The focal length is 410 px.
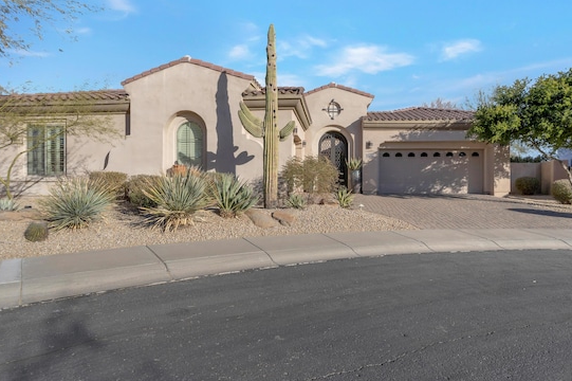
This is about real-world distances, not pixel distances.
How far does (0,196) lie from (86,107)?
479 cm

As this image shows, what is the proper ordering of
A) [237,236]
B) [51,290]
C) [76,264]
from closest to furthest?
1. [51,290]
2. [76,264]
3. [237,236]

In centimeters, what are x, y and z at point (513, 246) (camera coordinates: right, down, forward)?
(500, 122, 886)

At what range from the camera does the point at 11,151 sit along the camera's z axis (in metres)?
15.6

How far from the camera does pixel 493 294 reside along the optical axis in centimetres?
534

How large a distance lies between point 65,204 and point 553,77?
16.4 metres

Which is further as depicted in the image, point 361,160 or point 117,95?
point 361,160

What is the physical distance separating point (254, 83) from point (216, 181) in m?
5.80

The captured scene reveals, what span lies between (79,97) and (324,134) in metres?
11.4

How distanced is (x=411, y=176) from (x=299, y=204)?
39.2 feet

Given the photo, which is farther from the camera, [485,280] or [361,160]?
[361,160]

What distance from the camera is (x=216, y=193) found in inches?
406

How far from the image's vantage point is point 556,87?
14.0 metres

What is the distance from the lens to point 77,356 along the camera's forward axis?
144 inches

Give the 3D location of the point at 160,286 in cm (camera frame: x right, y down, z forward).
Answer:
(-180, 137, 587)

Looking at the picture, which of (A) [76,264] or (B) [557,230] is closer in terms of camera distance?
(A) [76,264]

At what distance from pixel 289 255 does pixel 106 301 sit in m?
3.33

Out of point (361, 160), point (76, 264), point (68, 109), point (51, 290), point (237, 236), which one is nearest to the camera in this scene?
point (51, 290)

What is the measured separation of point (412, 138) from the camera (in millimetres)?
20796

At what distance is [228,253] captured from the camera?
7.50m

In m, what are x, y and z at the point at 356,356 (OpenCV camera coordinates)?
(0.63, 1.46, 3.59)

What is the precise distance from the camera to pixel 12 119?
13.2 meters

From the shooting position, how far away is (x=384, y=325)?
429 centimetres
